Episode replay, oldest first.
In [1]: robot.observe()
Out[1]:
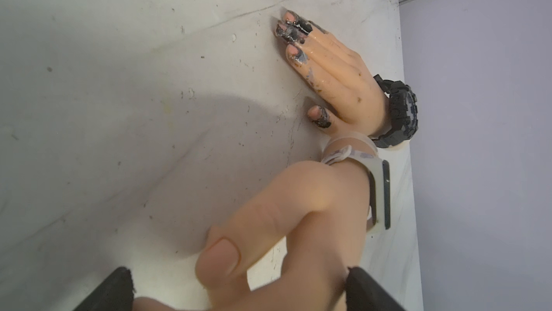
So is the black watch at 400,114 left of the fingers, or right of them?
Right.
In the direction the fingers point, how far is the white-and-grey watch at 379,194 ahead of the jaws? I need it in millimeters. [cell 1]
72 mm.
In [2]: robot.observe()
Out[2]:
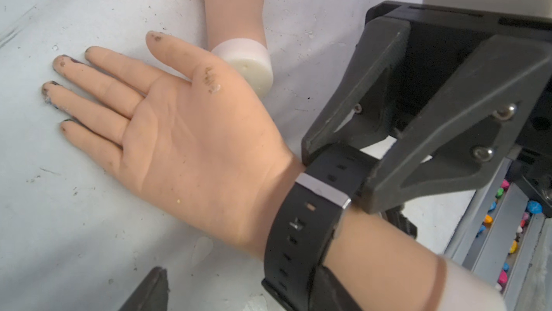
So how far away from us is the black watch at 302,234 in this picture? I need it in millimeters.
96 mm.
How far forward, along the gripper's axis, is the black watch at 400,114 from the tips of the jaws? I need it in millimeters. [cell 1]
192 mm.
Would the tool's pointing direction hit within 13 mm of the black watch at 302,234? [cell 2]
No.
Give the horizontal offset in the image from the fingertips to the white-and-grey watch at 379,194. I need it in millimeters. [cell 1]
Right: 89 mm.
